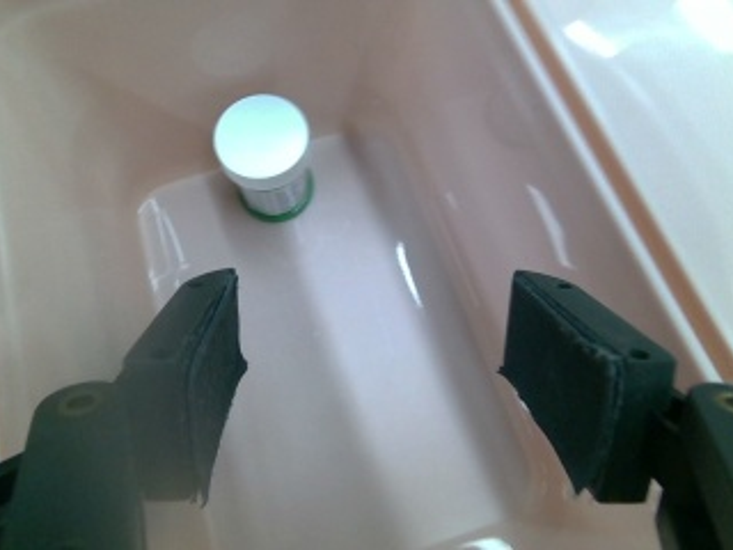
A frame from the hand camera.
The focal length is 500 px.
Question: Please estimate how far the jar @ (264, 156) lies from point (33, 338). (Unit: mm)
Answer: 113

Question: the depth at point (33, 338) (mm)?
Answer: 126

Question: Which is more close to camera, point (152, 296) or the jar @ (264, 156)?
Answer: jar @ (264, 156)

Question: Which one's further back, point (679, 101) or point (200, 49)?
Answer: point (679, 101)

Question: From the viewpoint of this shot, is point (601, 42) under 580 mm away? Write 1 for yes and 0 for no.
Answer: 1

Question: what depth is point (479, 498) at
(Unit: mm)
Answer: 217

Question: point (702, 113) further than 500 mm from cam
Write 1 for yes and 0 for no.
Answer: 0

